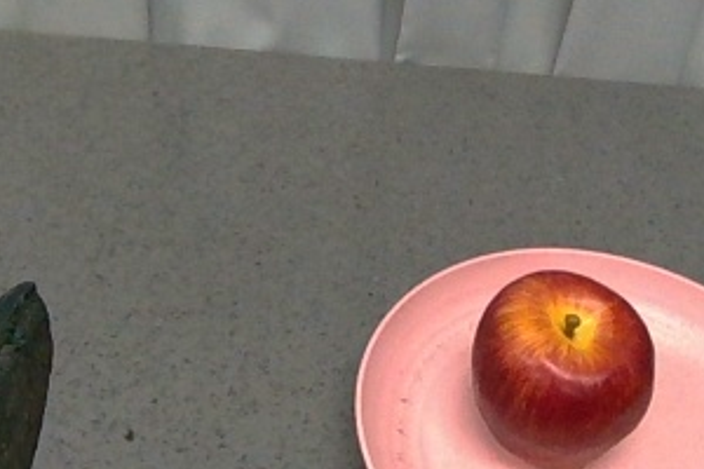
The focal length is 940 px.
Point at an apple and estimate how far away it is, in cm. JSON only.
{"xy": [564, 350], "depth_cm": 39.4}
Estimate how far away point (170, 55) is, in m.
0.747
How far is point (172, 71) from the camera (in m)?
0.725
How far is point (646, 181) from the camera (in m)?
0.631
